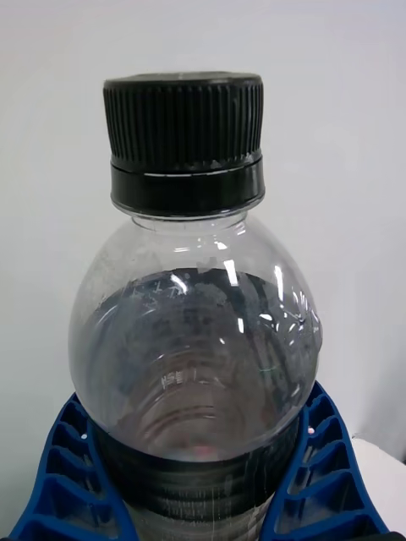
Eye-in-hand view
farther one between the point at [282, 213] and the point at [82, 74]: The point at [282, 213].
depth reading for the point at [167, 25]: 283 mm.
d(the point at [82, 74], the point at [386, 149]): 456 mm.
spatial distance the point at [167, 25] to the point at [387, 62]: 318 mm.
